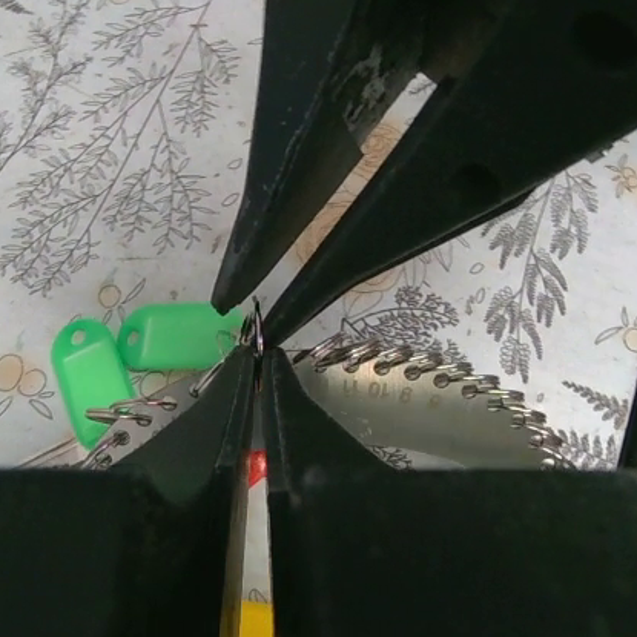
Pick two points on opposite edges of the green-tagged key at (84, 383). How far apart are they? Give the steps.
Real size ≈ 2.2 cm
Endpoints: (62, 391), (126, 370)
Size in the image = √((126 - 62)² + (391 - 370)²) = 67 px
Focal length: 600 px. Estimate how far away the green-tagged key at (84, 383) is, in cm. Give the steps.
Depth = focal length × real size / size in the image = 600 × 2.2 / 67 = 19.7 cm
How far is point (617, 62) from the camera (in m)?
0.061
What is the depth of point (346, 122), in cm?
11.8
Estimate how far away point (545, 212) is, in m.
0.221
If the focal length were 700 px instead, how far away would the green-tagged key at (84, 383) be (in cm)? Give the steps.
Depth = focal length × real size / size in the image = 700 × 2.2 / 67 = 23.0 cm
